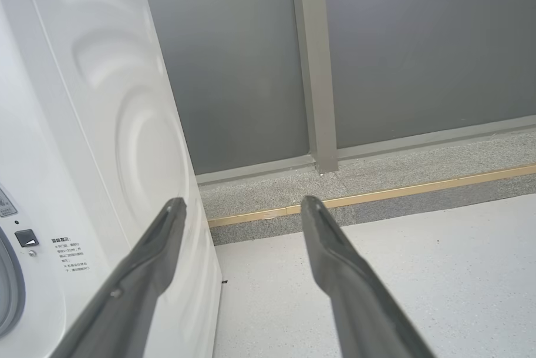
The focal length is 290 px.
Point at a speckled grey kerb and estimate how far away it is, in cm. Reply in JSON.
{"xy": [427, 161], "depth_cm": 119.7}
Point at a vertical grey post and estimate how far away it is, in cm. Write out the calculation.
Position in the image: (313, 71)
Edges: (301, 63), (330, 61)
Apparent size = √((330 - 301)² + (63 - 61)²) = 29 px
True size ≈ 11.4 cm
Distance from the camera = focal length × true size / apparent size = 290 × 11.4 / 29 = 114.0 cm
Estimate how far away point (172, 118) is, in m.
0.72
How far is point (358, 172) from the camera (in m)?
1.22
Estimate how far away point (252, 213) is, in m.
1.10
